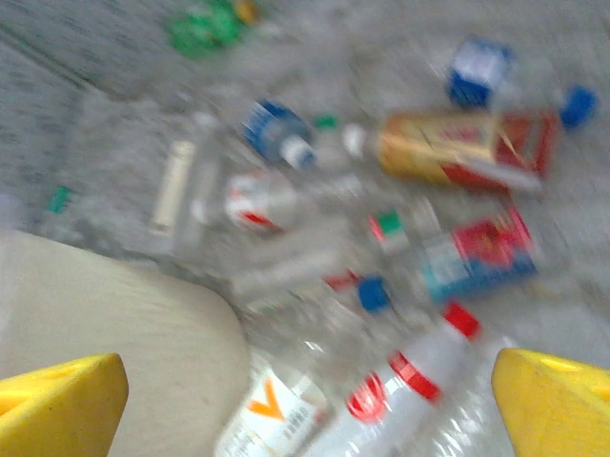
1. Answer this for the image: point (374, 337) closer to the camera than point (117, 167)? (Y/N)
Y
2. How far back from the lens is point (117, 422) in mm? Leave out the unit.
91
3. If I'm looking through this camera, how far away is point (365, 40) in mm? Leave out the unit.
466
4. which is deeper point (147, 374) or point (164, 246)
point (164, 246)
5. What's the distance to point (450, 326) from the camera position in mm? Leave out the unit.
302
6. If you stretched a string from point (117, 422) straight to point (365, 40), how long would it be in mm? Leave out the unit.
487
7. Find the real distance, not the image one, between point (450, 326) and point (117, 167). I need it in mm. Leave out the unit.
604
